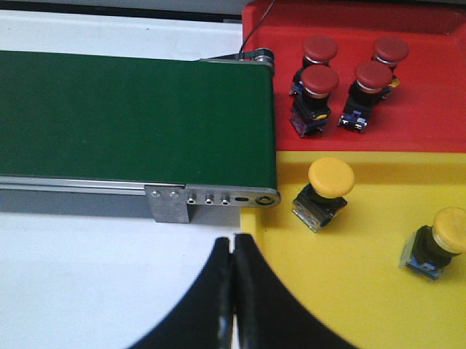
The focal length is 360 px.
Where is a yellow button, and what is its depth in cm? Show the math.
Location: (330, 174)
Opposite edges: (309, 181), (353, 172)
Size in the image = sqrt((353 - 309)^2 + (181 - 172)^2) = 45 px
Actual size ≈ 3.7 cm
Depth = focal length * actual size / size in the image = 360 * 3.7 / 45 = 29.6 cm
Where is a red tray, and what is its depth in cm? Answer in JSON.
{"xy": [421, 118], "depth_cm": 43.5}
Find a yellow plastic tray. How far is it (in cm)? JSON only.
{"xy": [340, 269], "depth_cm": 32.8}
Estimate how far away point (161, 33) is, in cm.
51.0
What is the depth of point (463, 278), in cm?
32.8
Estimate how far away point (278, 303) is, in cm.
7.5
